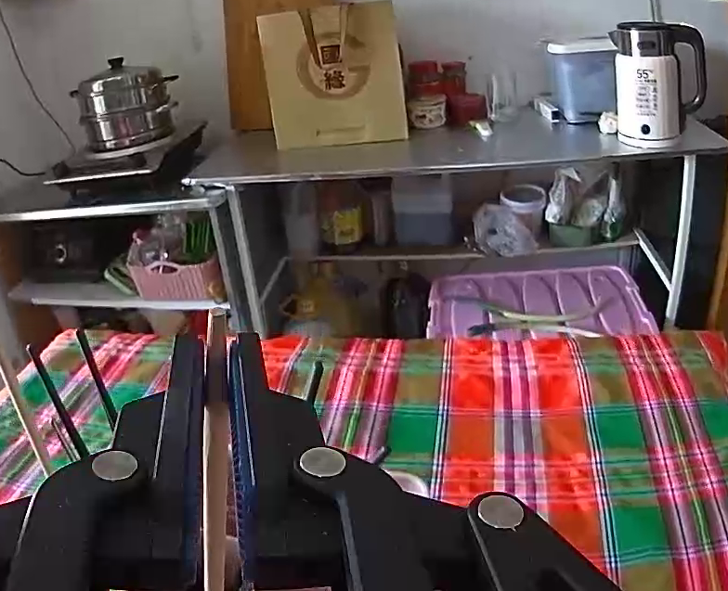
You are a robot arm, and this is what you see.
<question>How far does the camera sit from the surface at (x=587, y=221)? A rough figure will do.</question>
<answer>1.4 metres</answer>
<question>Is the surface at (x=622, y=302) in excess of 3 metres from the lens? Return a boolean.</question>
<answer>false</answer>
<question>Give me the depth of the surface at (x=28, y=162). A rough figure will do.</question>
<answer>1.4 metres</answer>
